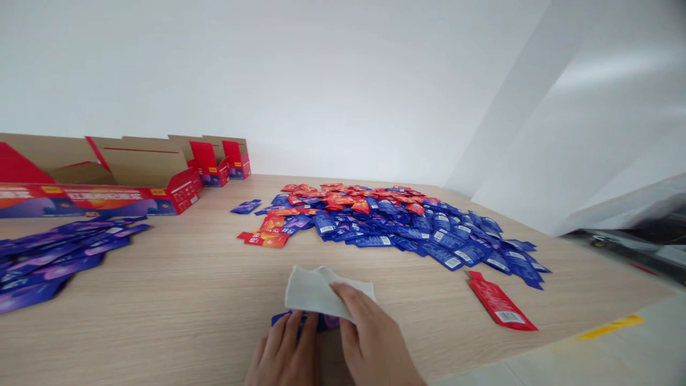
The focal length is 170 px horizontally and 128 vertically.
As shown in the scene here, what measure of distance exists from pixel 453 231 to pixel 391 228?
223 millimetres

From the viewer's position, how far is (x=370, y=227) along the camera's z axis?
54.0 centimetres

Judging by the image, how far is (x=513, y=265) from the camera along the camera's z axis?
457mm

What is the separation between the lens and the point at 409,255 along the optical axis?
0.46 m

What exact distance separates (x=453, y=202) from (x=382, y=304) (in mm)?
1003

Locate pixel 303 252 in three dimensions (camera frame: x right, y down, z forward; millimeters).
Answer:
(-94, 203, 432)

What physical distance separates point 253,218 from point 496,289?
0.70 metres

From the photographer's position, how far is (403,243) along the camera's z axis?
19.90 inches

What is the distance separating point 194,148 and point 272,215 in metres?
0.52

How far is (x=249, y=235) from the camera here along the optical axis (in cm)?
47.3

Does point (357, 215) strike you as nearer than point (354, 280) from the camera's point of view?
No

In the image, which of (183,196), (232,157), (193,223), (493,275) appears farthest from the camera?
(232,157)

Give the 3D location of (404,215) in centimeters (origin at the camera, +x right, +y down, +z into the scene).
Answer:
(23.8, 10.8, 61.4)

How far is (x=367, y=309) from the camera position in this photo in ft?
0.74

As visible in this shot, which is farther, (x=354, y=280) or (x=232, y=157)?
(x=232, y=157)

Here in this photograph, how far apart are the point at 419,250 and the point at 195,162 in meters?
0.98

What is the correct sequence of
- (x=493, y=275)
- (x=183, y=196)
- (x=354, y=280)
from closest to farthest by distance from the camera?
(x=354, y=280)
(x=493, y=275)
(x=183, y=196)

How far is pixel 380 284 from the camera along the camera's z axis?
357mm

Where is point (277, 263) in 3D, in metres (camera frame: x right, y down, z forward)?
(-0.144, 0.214, 0.383)

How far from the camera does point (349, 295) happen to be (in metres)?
0.24

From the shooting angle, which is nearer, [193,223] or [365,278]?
[365,278]

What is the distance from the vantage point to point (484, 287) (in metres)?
0.38

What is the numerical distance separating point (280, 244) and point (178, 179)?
0.45 meters
